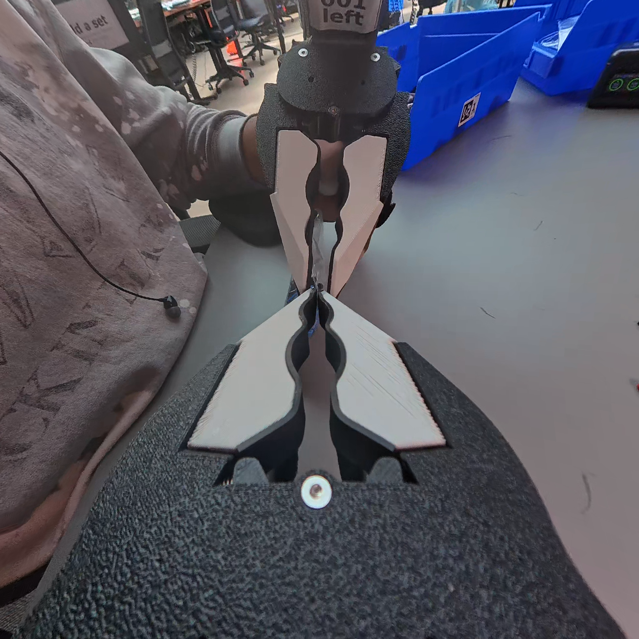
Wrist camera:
From the camera's viewpoint, the closer of the surface at x=326, y=385 and the surface at x=185, y=314 is the surface at x=326, y=385.
The picture puts the surface at x=25, y=373 at a depth of 6.7 inches.
Out of the surface at x=62, y=27 and the surface at x=266, y=135, closest to the camera is the surface at x=266, y=135.
Between the surface at x=25, y=373 and the surface at x=185, y=314, the distance is 4.5 inches.
From the lens, the surface at x=37, y=437 is about 6.8 inches away.
The surface at x=117, y=170 lies at roughly 10.2 inches from the camera.
